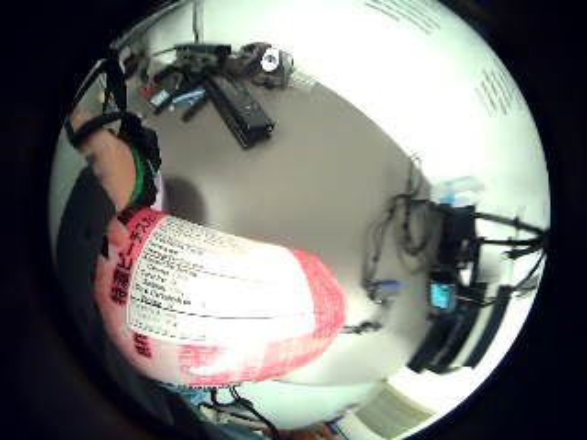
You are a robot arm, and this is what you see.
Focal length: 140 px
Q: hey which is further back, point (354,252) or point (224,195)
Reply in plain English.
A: It would be point (354,252).
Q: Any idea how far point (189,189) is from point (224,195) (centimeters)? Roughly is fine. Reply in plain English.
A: About 7 centimetres.
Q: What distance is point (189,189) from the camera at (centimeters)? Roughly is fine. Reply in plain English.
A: Its depth is about 20 centimetres.
